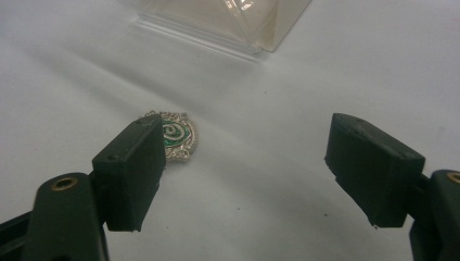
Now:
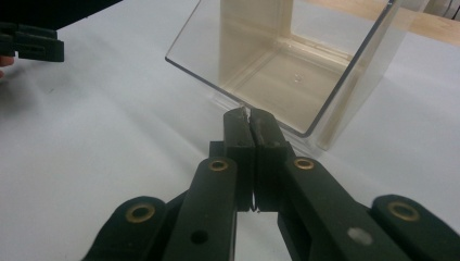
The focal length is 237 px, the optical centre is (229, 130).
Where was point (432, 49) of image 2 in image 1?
out of view
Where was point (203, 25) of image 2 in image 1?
out of view
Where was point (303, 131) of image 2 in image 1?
[244, 36]
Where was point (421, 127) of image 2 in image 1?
[378, 12]
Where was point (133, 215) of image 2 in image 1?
on the gripper
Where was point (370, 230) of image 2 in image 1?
on the gripper
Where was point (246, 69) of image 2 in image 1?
out of view
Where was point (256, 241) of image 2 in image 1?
[194, 162]
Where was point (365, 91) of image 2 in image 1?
out of view
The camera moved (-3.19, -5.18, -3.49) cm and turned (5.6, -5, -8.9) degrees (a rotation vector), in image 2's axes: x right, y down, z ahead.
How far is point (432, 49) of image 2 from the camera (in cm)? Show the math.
Match in image 1: out of view, so can't triangulate
Depth ≈ 27.8 cm
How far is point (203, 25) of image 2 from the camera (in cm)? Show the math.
Match in image 1: out of view, so can't triangulate
Depth ≈ 23.9 cm
